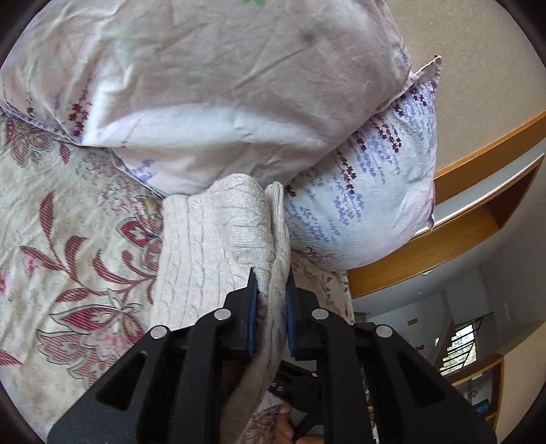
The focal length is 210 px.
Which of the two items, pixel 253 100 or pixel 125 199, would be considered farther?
pixel 125 199

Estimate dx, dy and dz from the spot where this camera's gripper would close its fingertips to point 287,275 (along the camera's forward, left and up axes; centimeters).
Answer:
(-1.6, -0.9, 0.5)

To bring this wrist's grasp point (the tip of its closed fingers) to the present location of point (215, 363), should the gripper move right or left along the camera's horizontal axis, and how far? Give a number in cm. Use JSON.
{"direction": "left", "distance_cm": 1.8}

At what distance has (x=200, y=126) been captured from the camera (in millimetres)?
130

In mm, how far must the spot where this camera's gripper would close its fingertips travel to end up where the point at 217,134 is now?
107

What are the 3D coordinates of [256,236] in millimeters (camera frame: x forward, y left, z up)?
(124, 9, -8)

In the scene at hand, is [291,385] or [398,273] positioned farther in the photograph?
[398,273]

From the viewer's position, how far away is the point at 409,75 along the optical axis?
0.180 m

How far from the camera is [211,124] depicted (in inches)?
5.23

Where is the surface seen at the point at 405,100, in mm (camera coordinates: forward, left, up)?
(217, -192, 176)

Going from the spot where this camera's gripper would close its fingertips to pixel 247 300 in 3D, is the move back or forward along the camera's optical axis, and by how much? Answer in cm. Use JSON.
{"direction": "back", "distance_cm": 4.3}

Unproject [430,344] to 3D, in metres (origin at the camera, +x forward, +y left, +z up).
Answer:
(2.630, -3.036, -2.320)

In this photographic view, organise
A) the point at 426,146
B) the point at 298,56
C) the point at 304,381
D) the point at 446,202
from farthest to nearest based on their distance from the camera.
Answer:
the point at 446,202 → the point at 426,146 → the point at 304,381 → the point at 298,56

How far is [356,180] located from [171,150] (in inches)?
9.30

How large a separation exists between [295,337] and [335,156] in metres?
0.241

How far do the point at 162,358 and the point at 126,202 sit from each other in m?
0.165

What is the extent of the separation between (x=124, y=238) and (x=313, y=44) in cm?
21.7

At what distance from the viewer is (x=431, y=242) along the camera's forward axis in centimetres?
136.6

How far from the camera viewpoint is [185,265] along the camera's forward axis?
0.141 meters

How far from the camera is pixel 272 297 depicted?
0.101m

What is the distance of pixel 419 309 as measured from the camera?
3056mm

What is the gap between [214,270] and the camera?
130mm

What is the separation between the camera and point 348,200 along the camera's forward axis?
29.4 centimetres

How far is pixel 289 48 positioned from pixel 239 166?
0.107 meters

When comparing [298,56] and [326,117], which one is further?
[326,117]

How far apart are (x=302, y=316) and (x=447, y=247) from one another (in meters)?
1.858

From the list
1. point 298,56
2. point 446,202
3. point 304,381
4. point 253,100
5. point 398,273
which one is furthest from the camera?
point 398,273
